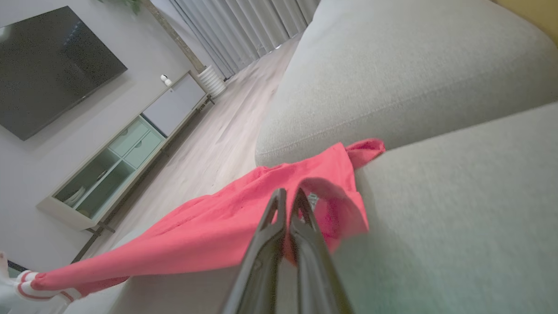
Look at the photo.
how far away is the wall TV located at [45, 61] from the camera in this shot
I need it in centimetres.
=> It's roughly 195.9 cm from the lens.
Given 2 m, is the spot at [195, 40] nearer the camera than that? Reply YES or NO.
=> NO
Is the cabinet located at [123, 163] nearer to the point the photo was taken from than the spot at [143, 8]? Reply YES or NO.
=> YES
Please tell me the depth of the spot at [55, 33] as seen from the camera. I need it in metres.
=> 2.083 m.
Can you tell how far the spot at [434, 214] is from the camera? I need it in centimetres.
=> Around 16.2 cm.
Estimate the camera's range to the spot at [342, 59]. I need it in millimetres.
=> Roughly 530 mm from the viewpoint.
